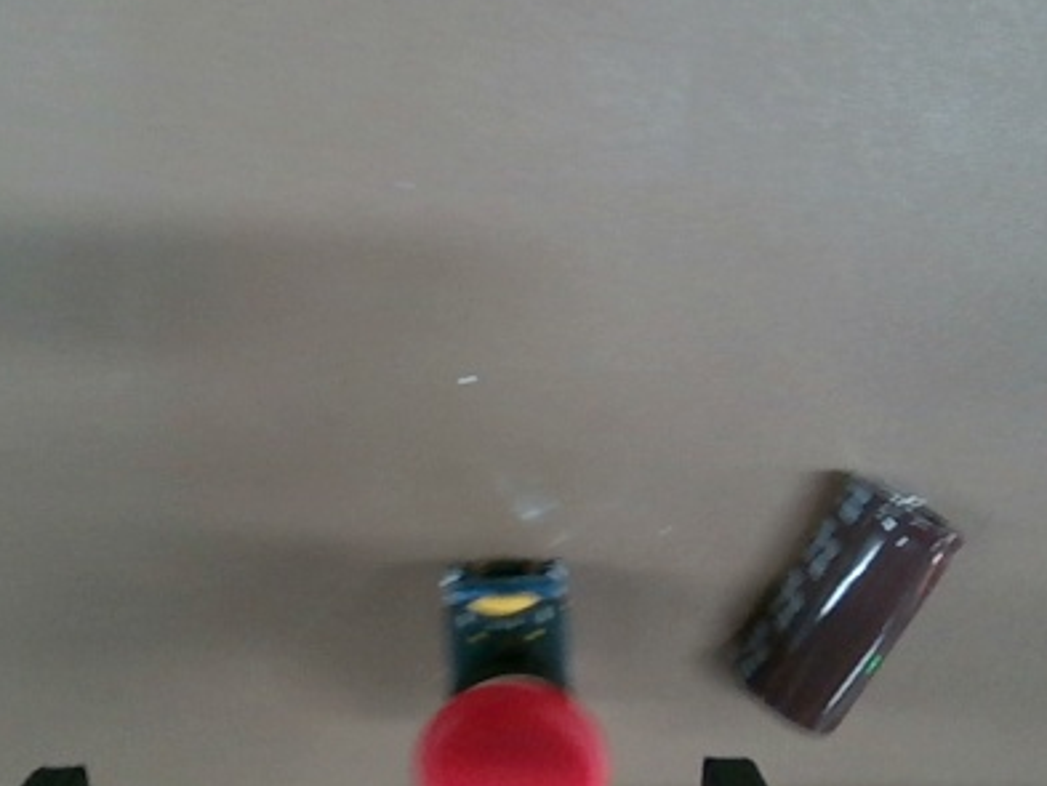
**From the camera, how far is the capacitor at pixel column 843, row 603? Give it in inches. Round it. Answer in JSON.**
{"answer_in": 10}

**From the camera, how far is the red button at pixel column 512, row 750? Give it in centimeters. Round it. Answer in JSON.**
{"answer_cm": 20}

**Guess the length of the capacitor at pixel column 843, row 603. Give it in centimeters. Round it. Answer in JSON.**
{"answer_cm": 6}

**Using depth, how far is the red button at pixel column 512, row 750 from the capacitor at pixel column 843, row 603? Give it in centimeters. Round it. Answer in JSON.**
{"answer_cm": 10}

